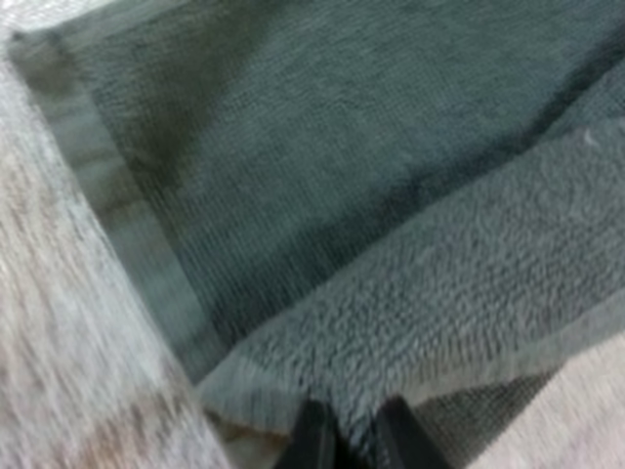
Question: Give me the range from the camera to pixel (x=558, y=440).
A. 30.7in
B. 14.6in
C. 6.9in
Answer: C. 6.9in

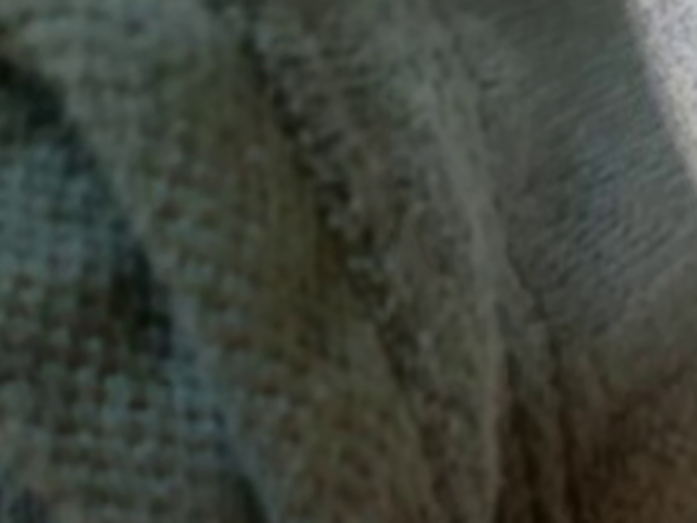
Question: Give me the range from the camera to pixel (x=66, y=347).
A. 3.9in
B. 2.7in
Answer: A. 3.9in

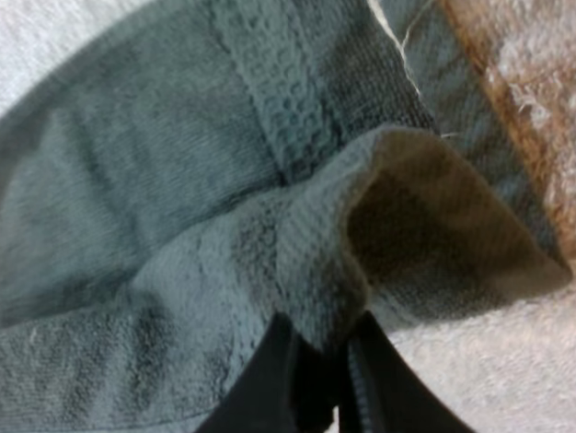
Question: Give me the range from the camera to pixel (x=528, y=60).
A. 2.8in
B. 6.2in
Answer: B. 6.2in

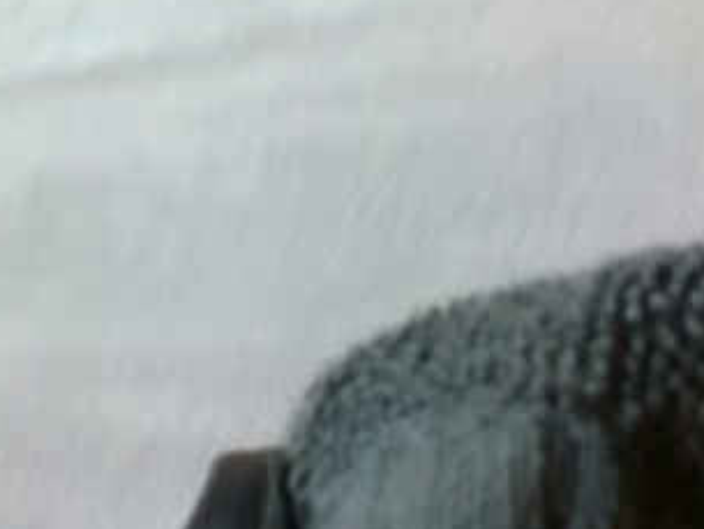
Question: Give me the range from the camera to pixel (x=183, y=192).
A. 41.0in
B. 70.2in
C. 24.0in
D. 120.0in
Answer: C. 24.0in

